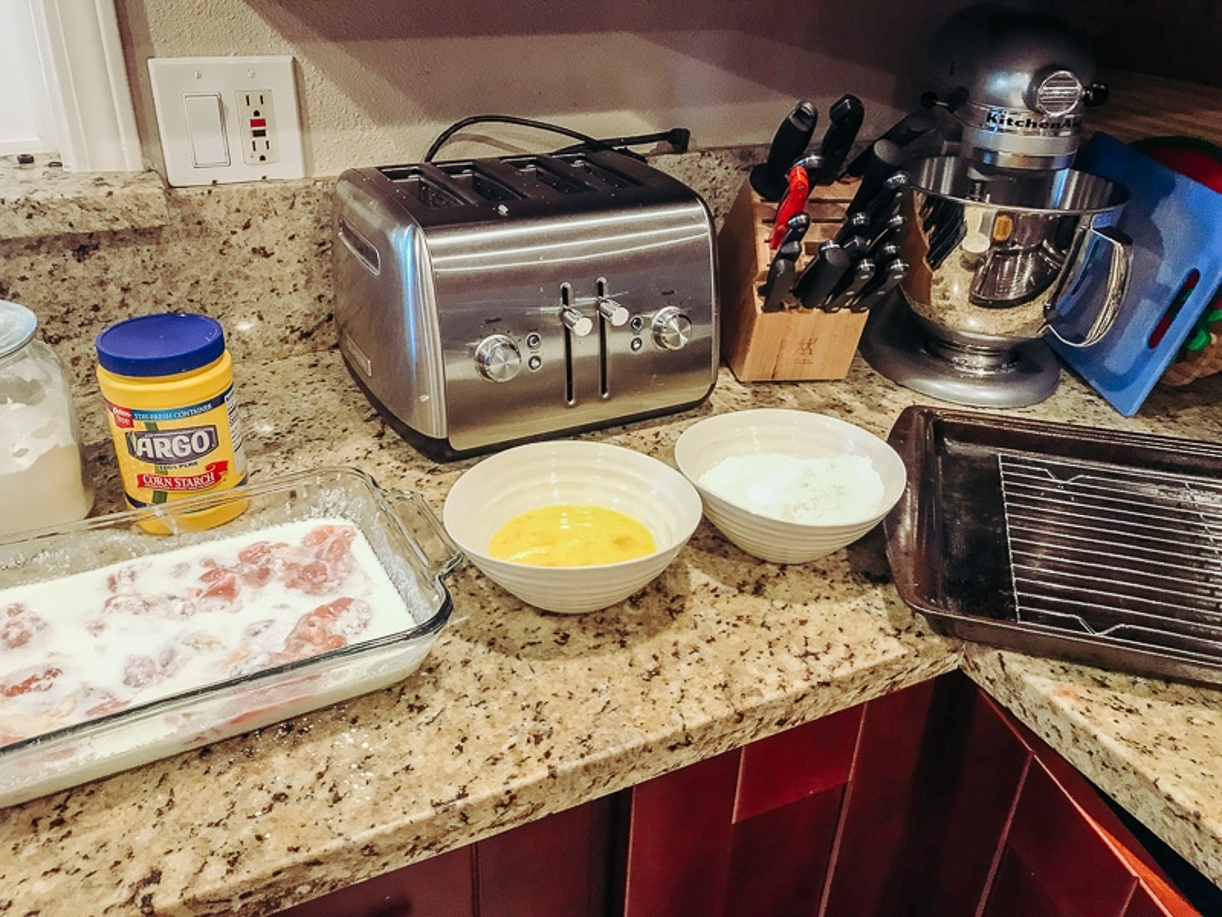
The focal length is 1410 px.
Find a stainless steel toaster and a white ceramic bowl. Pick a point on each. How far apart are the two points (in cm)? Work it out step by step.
Stainless steel toaster: pixel (523, 297), depth ≈ 112.6 cm
White ceramic bowl: pixel (578, 486), depth ≈ 109.2 cm
Gap across the image ≈ 15.7 cm
Depth gap = 112.6 - 109.2 = 3.4 cm
Straight-line distance = √(gap across the image² + depth gap²) = √(15.7² + 3.4²) = 16.1 cm
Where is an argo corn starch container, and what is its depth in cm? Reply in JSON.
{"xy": [173, 413], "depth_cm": 101.8}
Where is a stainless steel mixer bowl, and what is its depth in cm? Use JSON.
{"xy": [1013, 254], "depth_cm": 122.6}
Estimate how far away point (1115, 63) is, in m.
1.52
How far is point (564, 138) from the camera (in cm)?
135.9
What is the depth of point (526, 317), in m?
1.13
